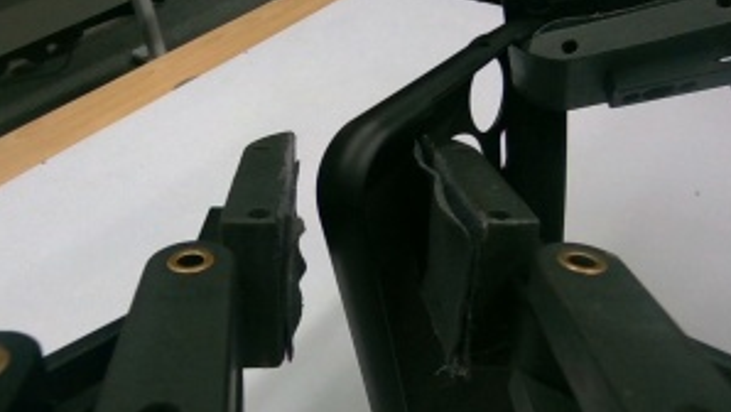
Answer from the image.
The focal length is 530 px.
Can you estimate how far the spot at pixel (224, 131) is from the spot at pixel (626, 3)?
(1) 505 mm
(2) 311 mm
(2) 311 mm

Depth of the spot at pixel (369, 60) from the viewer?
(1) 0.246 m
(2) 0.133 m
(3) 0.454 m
(3) 0.454 m

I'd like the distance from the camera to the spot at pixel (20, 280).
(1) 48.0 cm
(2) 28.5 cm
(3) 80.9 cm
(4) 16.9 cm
(2) 28.5 cm

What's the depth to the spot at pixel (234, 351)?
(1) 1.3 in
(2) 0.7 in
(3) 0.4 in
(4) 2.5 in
(4) 2.5 in

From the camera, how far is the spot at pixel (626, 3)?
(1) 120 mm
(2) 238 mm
(1) 120 mm

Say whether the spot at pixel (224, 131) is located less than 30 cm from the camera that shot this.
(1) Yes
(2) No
(2) No

